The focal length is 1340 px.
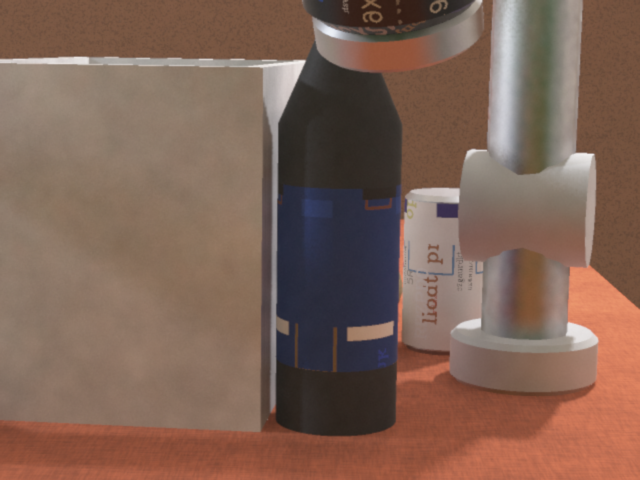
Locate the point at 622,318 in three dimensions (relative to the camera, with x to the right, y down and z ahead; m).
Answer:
(0.264, 0.069, 1.166)

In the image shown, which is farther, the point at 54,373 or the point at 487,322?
the point at 487,322

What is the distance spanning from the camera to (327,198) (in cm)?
78.4

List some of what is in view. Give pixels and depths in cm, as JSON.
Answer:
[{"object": "can", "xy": [436, 272], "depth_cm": 100.6}]

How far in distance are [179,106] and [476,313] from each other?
0.334 metres

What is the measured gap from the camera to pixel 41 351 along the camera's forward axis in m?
0.820

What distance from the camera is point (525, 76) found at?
0.895m

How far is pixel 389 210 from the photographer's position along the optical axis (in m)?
0.799

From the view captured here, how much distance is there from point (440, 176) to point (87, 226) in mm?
2584

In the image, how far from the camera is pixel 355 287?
2.601 feet

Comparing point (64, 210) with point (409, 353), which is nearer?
point (64, 210)

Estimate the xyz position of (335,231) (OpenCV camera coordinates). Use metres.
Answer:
(0.009, -0.005, 0.787)

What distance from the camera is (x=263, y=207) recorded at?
0.798 meters

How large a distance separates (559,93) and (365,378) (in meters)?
0.244

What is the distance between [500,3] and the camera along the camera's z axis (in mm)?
906

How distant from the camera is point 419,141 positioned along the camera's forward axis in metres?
3.336

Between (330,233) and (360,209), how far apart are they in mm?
23
